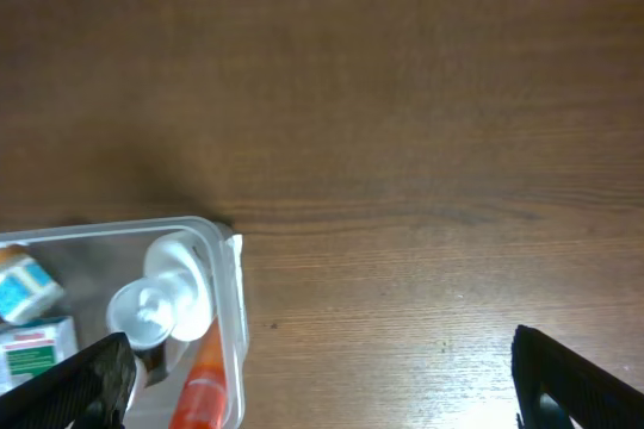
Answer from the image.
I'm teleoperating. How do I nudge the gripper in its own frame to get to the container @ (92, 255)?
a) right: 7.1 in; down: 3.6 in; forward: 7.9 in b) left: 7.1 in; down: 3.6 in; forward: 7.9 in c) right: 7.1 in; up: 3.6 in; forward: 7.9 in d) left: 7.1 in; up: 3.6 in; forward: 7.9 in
b)
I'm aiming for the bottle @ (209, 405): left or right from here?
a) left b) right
a)
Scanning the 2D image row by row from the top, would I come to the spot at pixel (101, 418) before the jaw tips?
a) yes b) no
b)
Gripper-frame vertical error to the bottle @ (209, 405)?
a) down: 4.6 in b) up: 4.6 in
a)
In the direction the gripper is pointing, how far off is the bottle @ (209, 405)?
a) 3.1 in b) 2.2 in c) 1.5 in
a)
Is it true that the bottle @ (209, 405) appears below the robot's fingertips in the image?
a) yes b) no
a)
